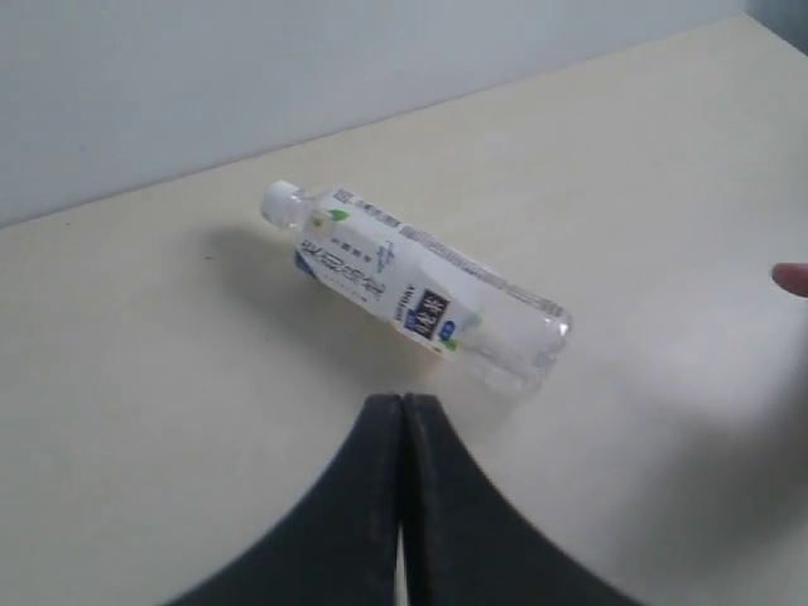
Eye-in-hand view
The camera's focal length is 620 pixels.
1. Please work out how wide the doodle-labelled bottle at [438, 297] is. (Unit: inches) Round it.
2 in.
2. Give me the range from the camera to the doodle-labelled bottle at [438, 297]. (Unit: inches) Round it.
14 in.
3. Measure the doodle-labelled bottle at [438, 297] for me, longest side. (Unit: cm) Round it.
21 cm.
